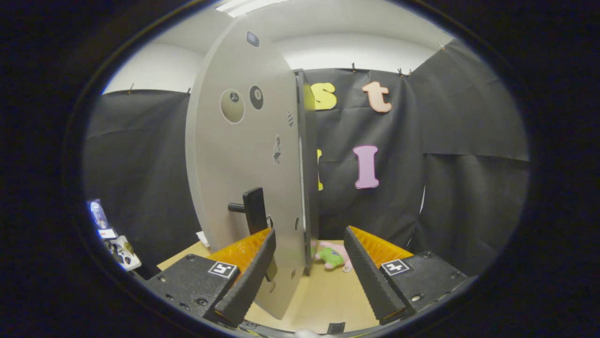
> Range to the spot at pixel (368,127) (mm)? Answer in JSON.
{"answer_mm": 831}
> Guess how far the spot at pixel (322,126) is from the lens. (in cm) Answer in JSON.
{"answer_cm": 88.9}
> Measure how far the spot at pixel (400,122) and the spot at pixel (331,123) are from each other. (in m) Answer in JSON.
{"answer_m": 0.458}
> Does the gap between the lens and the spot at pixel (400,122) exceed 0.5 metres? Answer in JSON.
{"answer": true}
